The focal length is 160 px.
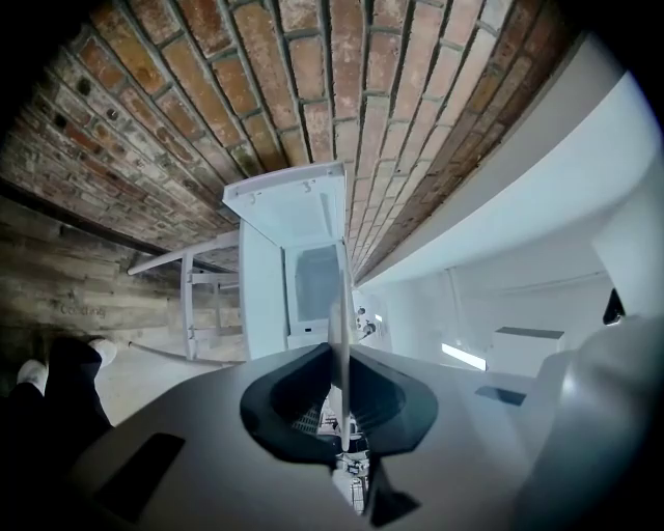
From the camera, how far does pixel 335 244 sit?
61.2 centimetres

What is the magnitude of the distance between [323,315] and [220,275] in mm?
380

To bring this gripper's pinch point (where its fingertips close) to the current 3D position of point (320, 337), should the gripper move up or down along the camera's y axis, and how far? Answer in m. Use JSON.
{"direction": "down", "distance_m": 0.184}

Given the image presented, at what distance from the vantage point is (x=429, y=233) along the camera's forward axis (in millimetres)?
699

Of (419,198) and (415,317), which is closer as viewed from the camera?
(419,198)

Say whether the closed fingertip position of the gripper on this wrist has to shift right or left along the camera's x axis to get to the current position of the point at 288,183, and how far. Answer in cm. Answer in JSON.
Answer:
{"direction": "left", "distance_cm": 8.9}

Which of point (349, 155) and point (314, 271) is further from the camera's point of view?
point (314, 271)

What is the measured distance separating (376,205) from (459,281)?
2.455 metres

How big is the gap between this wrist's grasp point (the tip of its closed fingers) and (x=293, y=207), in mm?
320

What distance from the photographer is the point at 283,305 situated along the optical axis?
54.0cm

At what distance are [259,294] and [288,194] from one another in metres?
0.261

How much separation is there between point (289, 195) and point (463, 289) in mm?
2819

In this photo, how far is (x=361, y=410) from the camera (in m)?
0.076

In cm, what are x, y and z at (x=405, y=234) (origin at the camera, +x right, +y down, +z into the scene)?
(46.9, -21.1, 96.5)

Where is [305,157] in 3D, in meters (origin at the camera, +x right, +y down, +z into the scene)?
(-0.067, -0.263, 0.326)

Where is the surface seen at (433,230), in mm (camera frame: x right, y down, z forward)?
(470, -172, 659)

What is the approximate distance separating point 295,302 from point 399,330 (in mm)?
3724

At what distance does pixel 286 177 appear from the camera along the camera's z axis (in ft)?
0.845

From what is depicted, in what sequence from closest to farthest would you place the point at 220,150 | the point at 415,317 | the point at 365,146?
the point at 220,150, the point at 365,146, the point at 415,317

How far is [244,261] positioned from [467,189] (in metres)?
0.713

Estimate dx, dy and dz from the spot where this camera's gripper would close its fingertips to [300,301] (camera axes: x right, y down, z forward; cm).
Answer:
(-13.4, 7.7, 46.9)

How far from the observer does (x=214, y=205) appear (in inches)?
16.66

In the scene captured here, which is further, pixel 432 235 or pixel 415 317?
pixel 415 317

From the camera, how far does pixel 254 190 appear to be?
0.856 feet

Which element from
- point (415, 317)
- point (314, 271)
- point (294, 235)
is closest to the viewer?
point (294, 235)

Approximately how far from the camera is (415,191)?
1.701 ft

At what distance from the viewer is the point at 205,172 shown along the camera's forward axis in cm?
29.3
